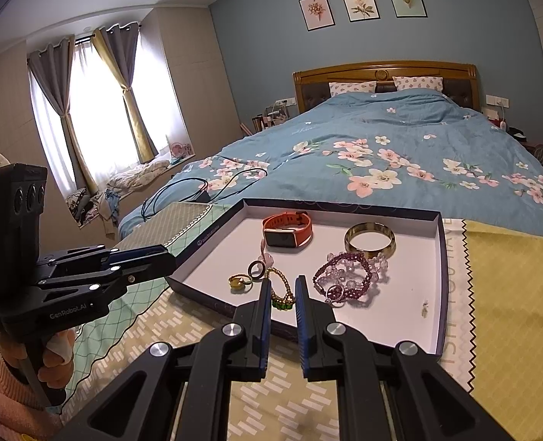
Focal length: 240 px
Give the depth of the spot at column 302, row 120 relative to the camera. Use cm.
about 150.3 cm

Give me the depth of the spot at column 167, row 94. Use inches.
about 84.4 in

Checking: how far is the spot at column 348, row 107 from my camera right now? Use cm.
about 157.7 cm

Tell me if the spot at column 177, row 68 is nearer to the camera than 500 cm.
yes

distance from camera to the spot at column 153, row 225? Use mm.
about 467 mm

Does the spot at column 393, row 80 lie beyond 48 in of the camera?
yes

